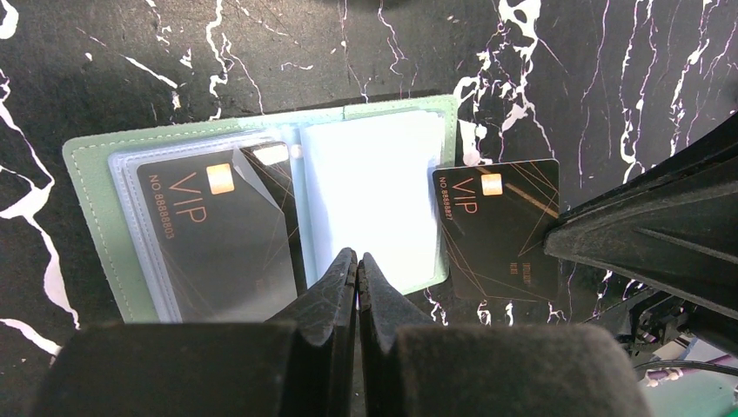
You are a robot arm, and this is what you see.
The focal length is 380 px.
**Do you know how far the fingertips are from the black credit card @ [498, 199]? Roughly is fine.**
3 inches

